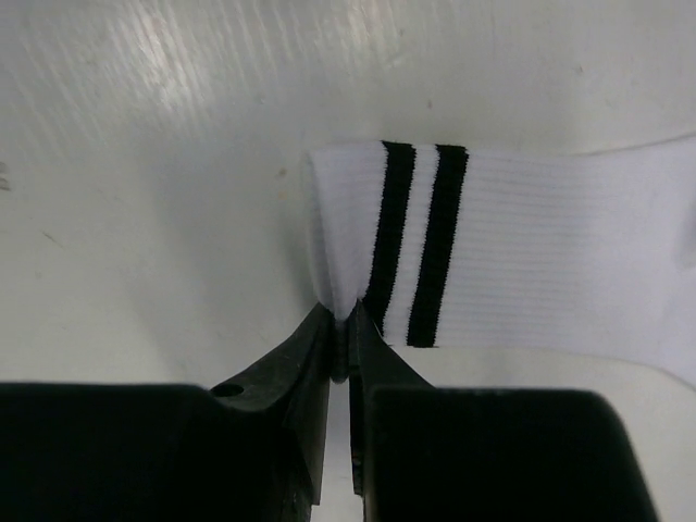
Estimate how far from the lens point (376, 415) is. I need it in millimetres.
32
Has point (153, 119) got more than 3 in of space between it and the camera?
yes
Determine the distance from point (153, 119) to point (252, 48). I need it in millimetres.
36
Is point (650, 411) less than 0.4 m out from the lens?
yes
